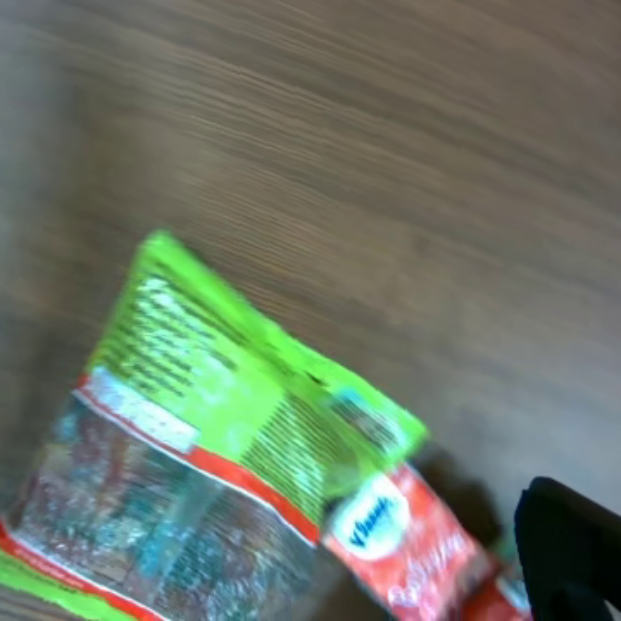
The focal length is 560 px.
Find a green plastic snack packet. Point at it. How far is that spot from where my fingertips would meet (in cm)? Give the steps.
Where the fingertips would meet: at (235, 510), depth ≈ 9.5 cm
Green plastic snack packet: at (223, 430), depth ≈ 21.9 cm
Forward = object depth - fingertip depth = 21.9 - 9.5 = 12.4 cm
Right of the fingertips ≈ -0.6 cm
Down from the fingertips ≈ 1.2 cm
Total distance = √(forward² + right² + down²) = √(12.4² + (-0.6)² + 1.2²) = 12.5 cm
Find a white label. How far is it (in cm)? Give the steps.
Pixel: (375, 516)
Edges: (346, 549), (403, 497)
Span in pixels = √((403 - 346)² + (549 - 497)²) = 77 px
Real span ≈ 3.4 cm
Depth = focal length × real span / span in pixels = 560 × 3.4 / 77 = 24.7 cm
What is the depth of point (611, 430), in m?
0.29
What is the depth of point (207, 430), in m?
0.22
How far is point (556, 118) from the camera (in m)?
0.28
